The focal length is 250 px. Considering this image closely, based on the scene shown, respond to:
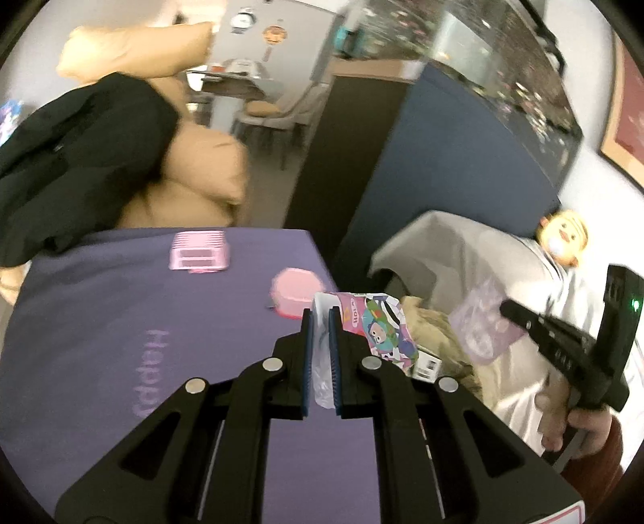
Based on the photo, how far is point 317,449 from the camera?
18.6 cm

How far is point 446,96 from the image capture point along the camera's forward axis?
1.089 ft

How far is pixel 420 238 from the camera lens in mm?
505

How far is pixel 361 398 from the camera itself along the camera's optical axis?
67 mm

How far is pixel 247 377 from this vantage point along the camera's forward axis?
0.230 ft

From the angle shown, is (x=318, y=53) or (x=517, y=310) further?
(x=318, y=53)

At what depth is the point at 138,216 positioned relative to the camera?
415 millimetres

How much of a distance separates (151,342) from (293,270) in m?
0.20

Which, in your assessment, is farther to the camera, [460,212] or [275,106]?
[275,106]

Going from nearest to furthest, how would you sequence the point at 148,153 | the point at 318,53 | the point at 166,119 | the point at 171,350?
the point at 171,350 → the point at 148,153 → the point at 166,119 → the point at 318,53

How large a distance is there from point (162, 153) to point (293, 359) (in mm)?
625

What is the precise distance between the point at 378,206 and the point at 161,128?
0.55 meters

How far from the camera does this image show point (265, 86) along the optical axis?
1.84 m

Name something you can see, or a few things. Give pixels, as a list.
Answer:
- purple desk (100, 302)

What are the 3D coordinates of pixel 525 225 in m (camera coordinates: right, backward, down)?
(0.763, -0.677, -0.119)

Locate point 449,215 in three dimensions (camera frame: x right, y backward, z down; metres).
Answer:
(0.278, -0.473, -0.090)

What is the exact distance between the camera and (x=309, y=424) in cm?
20.6

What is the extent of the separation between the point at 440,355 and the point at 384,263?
0.26m
